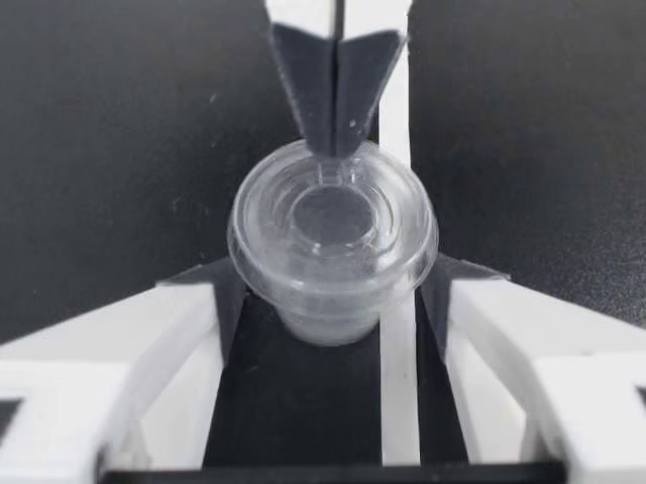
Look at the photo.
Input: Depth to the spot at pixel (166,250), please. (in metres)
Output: 0.166
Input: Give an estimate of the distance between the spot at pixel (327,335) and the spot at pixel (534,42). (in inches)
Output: 4.4
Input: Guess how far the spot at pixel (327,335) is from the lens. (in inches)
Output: 5.8
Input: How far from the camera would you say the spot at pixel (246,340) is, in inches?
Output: 6.1
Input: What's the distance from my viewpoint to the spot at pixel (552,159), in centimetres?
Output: 17.6
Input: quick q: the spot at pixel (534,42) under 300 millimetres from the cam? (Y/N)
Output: Y
